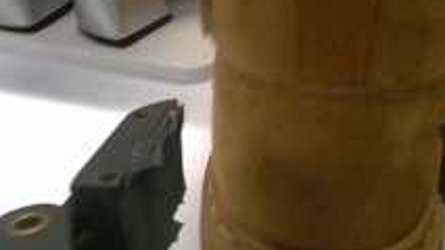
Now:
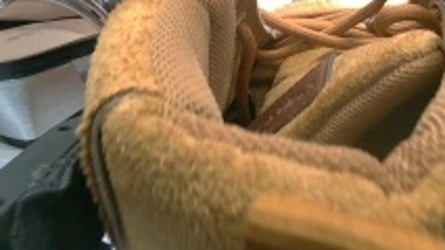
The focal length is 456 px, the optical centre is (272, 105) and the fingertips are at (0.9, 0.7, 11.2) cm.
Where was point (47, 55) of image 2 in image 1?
out of view
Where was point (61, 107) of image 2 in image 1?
[144, 14]
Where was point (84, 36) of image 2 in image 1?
out of view
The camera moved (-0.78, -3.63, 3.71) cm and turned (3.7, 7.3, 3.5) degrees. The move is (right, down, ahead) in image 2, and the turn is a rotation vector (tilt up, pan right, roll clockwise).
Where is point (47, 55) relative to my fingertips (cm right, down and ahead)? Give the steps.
Same point in image 1: out of view, so can't triangulate
Depth by eye ≈ 23.9 cm
Right of the camera = (x − centre x) × depth / focal length = (47 − 272) × 23.9 / 456 = -11.8 cm
Down from the camera = (y − centre y) × depth / focal length = (55 − 105) × 23.9 / 456 = -2.6 cm
Offset = (right, down, depth) − fingertips = (-11.8, -2.6, 23.9) − (0.9, 0.7, 11.2) = (-12.7, -3.3, 12.7) cm
Would closing now pinch that exact spot? no
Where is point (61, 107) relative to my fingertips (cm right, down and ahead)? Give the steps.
Same point in image 1: (144, 14)
Lens distortion: small
With the camera's turn undone = (144, 14) rotated by (-3.7, -7.3, -3.5) degrees = (76, 51)
Parallax in y = 51 − 107 = -56 px
Pixels from centre = 51 − 105 = -54 px
Depth = (focal length × move down − pixels from centre × move ahead) / parallax = (456 × (-3.63) − (-54) × 3.71) / (-56) = (-1655.28 − (-200.34)) / (-56) = -1454.94 / (-56) = 26.0 cm
Right of the camera = (x − centre x) × depth / focal length = (61 − 272) × 26.0 / 456 = -12.0 cm
Down from the camera = (y − centre y) × depth / focal length = (107 − 105) × 26.0 / 456 = 0.1 cm
Offset = (right, down, depth) − fingertips = (-12.0, 0.1, 26.0) − (0.9, 0.7, 11.2) = (-12.9, -0.6, 14.8) cm
Would closing now pinch that exact spot? no
